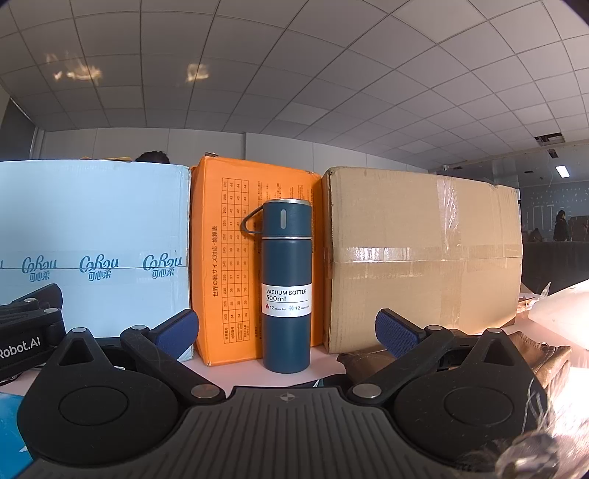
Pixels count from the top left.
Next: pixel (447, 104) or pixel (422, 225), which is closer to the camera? Of pixel (447, 104) and pixel (422, 225), the one in front from the camera's view is pixel (422, 225).
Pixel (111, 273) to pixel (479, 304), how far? A string stretched from pixel (111, 273) to pixel (479, 304) would measure 59.0 centimetres.
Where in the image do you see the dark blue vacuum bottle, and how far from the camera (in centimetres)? (287, 287), 33.7 centimetres
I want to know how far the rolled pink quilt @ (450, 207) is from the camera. I can't tell, because I don't see any rolled pink quilt.
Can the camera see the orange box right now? Yes
